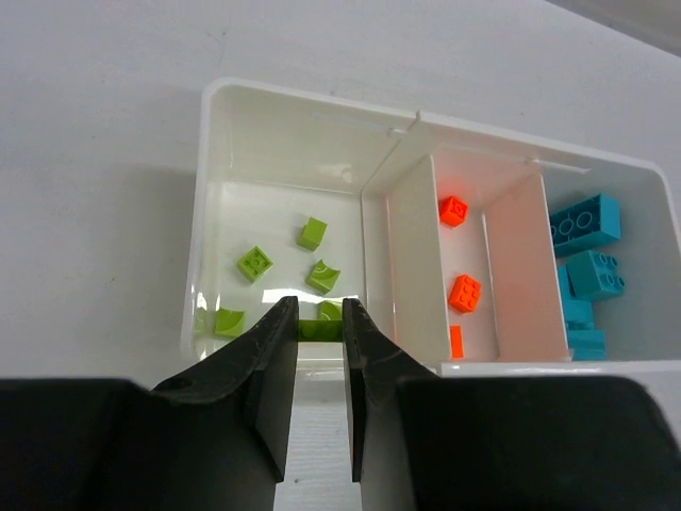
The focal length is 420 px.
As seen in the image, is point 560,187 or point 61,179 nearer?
point 61,179

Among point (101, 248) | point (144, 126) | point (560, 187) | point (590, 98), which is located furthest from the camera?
point (590, 98)

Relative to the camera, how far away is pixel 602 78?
45.8 centimetres

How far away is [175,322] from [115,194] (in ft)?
0.290

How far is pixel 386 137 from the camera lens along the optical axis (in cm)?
24.5

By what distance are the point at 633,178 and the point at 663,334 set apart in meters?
0.111

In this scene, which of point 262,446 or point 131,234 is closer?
point 262,446

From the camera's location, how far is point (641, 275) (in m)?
0.296

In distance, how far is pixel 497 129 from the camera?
0.816 ft

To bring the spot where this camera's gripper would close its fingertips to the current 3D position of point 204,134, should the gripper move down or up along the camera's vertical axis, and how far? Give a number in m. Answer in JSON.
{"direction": "up", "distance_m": 0.074}

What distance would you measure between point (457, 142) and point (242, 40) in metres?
0.187

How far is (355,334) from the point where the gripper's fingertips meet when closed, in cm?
4.6

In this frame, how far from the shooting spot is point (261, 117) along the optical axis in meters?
0.222

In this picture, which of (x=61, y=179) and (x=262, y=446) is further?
(x=61, y=179)

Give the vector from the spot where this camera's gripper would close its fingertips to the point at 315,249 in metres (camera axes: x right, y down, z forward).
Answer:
(-0.013, -0.024, 0.135)

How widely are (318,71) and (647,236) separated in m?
0.275

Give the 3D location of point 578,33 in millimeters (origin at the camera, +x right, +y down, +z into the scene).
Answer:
(266, -257, 465)

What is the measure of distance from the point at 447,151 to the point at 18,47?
278 millimetres

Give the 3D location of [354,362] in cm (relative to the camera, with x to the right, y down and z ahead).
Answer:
(0.2, 2.1, 8.7)

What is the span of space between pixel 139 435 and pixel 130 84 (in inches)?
11.94

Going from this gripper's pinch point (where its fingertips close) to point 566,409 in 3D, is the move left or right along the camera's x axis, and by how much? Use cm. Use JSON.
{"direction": "right", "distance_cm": 2.4}

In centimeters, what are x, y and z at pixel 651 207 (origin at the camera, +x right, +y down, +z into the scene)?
(22.0, -3.9, 29.4)

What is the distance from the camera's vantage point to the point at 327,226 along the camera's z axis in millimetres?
297

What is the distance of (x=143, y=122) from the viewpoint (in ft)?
0.900

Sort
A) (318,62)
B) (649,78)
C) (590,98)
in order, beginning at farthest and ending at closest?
1. (649,78)
2. (590,98)
3. (318,62)

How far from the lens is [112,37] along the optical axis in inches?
11.11

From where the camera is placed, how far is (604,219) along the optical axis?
29.7 centimetres
